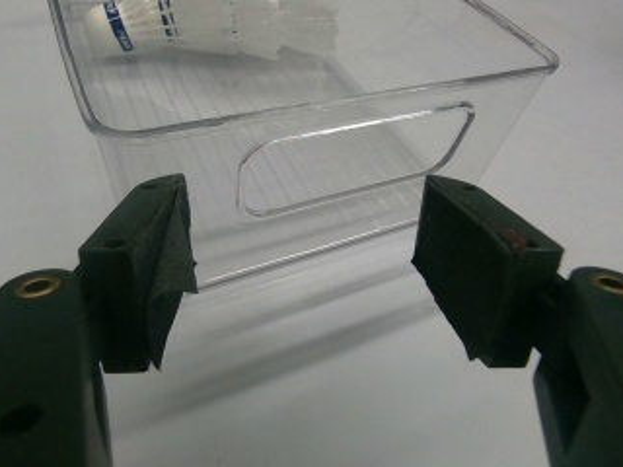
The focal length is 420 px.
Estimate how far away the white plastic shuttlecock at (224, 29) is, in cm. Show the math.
Actual size ≈ 17.2 cm
Endpoints: (86, 29), (337, 29)
Size in pixels = 337 − 86 = 251 px
Depth = focal length × actual size / size in pixels = 420 × 17.2 / 251 = 28.8 cm
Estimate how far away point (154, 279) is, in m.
0.082
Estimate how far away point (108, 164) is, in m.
0.104
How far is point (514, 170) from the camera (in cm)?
23.3
